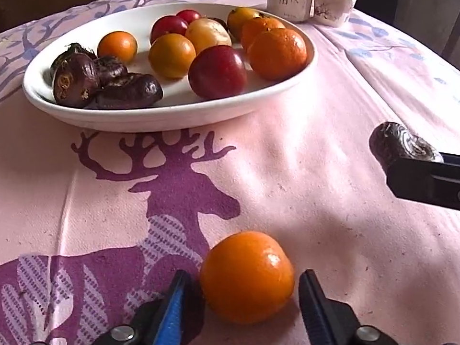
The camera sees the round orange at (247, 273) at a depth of 10.2 cm.
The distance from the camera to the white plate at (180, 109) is 14.5 cm.
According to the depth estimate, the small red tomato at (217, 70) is 17.3 cm from the camera.
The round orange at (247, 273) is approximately 3.5 cm in width.
